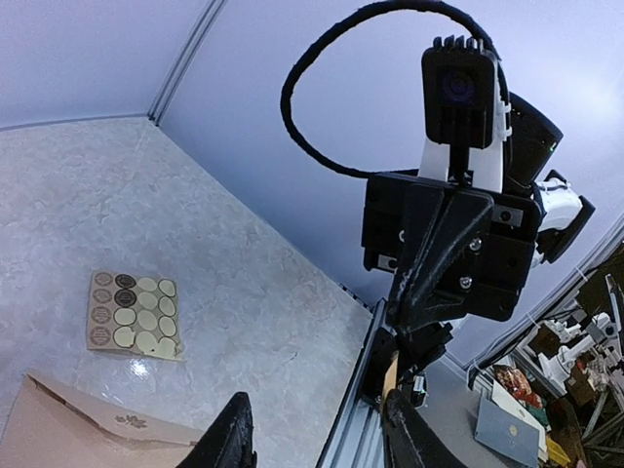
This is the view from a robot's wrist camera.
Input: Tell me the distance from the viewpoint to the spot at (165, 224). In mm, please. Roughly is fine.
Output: Around 520 millimetres
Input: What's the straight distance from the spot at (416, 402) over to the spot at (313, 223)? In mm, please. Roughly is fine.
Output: Around 433 millimetres
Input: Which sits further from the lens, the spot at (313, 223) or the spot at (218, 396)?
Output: The spot at (313, 223)
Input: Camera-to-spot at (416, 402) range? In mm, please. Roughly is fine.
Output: Around 552 millimetres
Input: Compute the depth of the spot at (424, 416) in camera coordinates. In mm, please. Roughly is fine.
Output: Around 531 millimetres
